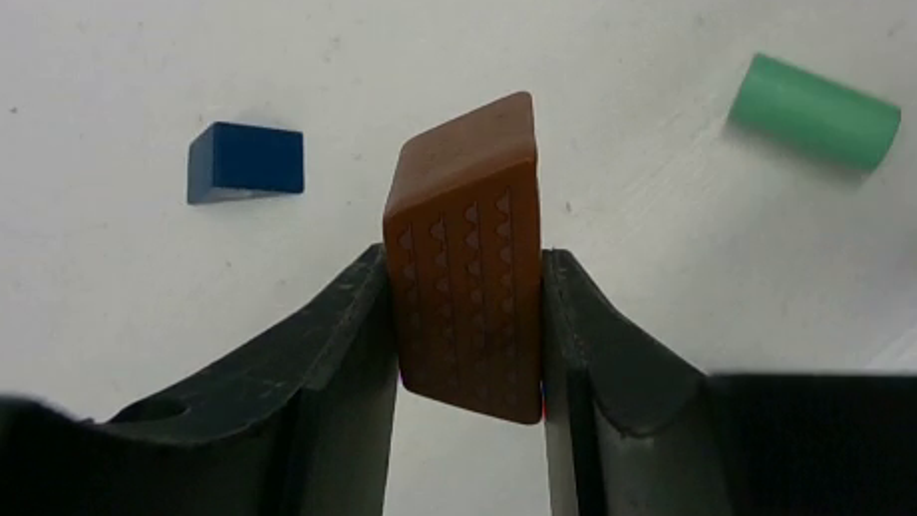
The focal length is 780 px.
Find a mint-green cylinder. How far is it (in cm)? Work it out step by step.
Pixel: (788, 104)
Opposite edges: (742, 86), (890, 144)
Size in pixels = sqrt((890 - 742)**2 + (144 - 86)**2) = 159 px
Actual size ~ 6.0 cm
Depth = focal length * actual size / size in pixels = 780 * 6.0 / 159 = 29.4 cm
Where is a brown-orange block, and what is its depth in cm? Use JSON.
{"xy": [461, 214], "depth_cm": 13.0}
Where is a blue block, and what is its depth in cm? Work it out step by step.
Pixel: (240, 160)
Opposite edges: (188, 164), (301, 158)
Size in pixels = sqrt((301 - 188)**2 + (164 - 158)**2) = 113 px
Actual size ~ 5.2 cm
Depth = focal length * actual size / size in pixels = 780 * 5.2 / 113 = 35.9 cm
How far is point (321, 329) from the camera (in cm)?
10.2
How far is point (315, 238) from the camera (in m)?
0.346
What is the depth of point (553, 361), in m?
0.120
